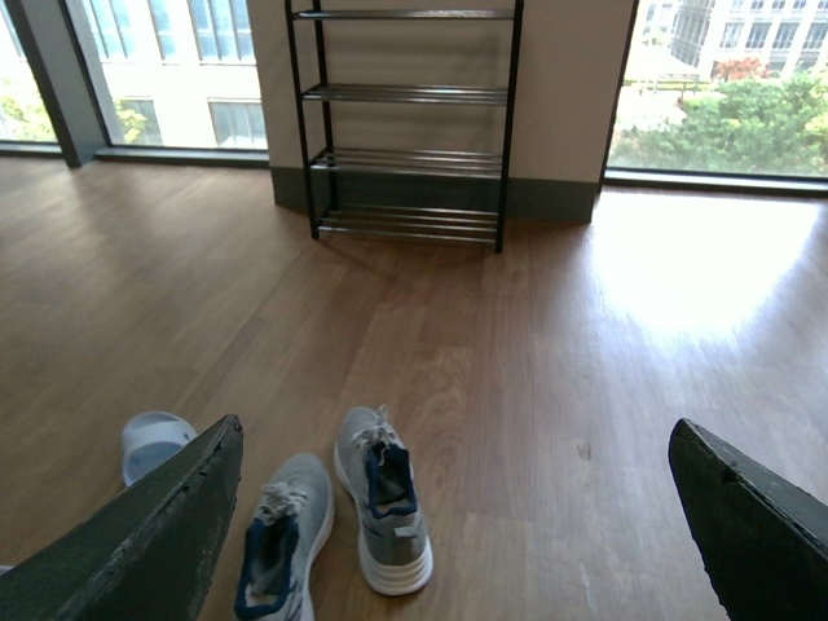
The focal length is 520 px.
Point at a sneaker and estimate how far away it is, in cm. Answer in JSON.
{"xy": [375, 472], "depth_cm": 55.7}
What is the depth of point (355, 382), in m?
0.88
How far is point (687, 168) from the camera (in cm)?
173.7
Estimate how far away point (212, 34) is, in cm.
179.0
